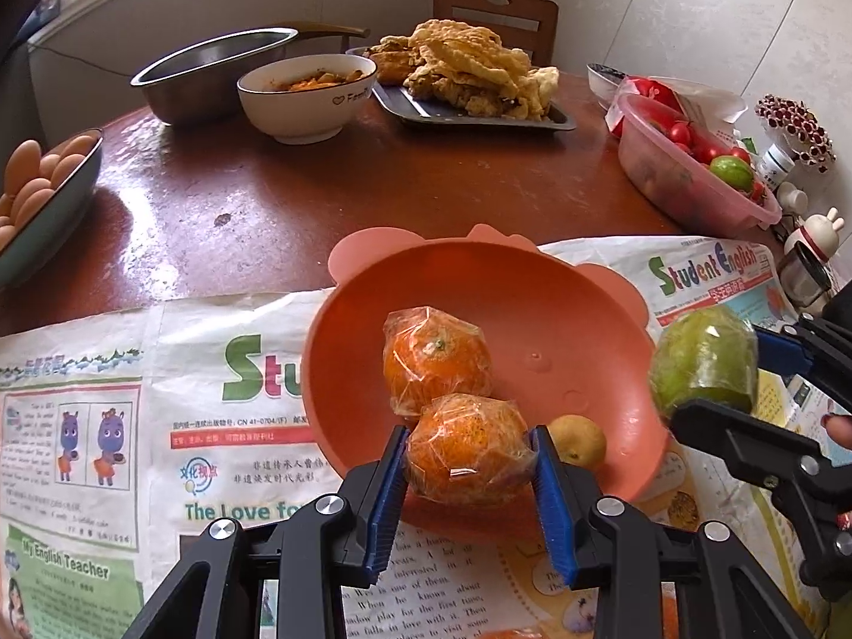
If the arm must stay on the far side of the green fruit @ <730, 169> from the plastic-wrapped orange @ <469, 451>, which side of the green fruit @ <730, 169> should it be on, right or left?
Right.
If the arm drove the camera straight at either of the green fruit @ <730, 169> or the plastic-wrapped orange @ <469, 451> at the same speed, which would leave more time to stop before impact?
The green fruit.
To drag a selection box from the center of the plastic-wrapped orange @ <469, 451> to the center of the green fruit @ <730, 169> in top-origin pixel coordinates, would the y displacement be positive or negative?
Negative.
Which direction should the green fruit @ <730, 169> be nudged, right or left, to bring it sideways toward the plastic-wrapped orange @ <469, 451> in the picture?
Left.
